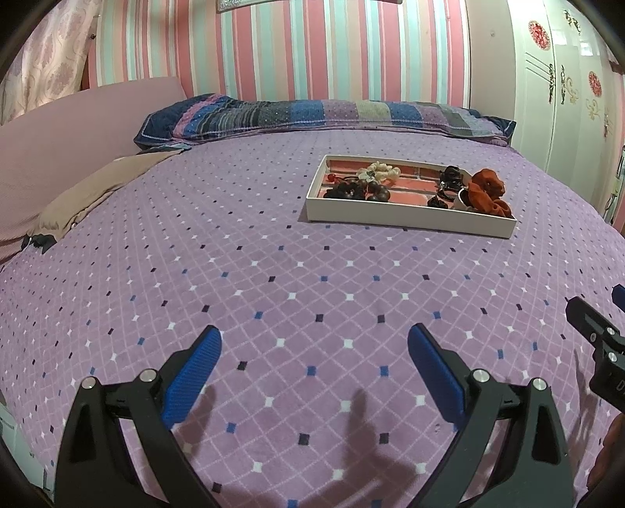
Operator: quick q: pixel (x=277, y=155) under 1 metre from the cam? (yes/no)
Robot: Yes.
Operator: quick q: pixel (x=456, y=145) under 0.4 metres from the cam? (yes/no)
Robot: No.
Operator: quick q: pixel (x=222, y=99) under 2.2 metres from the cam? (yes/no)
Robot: Yes.
